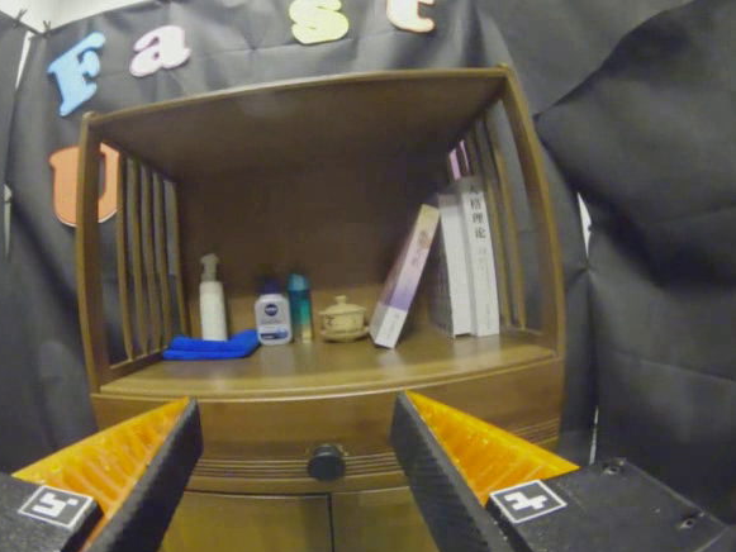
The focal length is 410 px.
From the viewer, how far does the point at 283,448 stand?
0.40 m

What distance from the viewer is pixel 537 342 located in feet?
1.55

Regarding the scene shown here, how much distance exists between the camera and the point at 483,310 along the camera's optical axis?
1.929 ft

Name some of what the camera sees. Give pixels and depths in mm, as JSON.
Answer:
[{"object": "small white-and-blue bottle", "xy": [272, 314], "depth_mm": 703}, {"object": "wooden cabinet", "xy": [321, 334], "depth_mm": 725}, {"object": "white spray bottle", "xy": [212, 298], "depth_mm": 688}, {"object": "drawer", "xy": [285, 442], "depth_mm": 398}, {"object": "folded blue cloth", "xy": [210, 348], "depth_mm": 582}]

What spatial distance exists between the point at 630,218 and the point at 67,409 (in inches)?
68.36

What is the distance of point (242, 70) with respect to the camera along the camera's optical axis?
104.8 cm

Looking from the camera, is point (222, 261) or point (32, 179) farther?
point (32, 179)

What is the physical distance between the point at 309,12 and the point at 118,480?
1.46m

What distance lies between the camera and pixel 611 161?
2.798 feet

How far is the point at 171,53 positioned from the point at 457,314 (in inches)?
49.26

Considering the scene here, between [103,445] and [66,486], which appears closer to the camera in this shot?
[66,486]

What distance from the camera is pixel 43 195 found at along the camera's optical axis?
933 millimetres

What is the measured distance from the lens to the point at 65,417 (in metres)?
0.96

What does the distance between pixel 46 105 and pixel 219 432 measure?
137.7cm

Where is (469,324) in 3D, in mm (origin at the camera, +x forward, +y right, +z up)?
(604, 155, -86)

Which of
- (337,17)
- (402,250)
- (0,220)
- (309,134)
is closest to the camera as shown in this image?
(309,134)

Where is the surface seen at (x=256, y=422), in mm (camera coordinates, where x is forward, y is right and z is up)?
(396, -111, -181)

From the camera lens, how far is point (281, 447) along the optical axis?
398mm
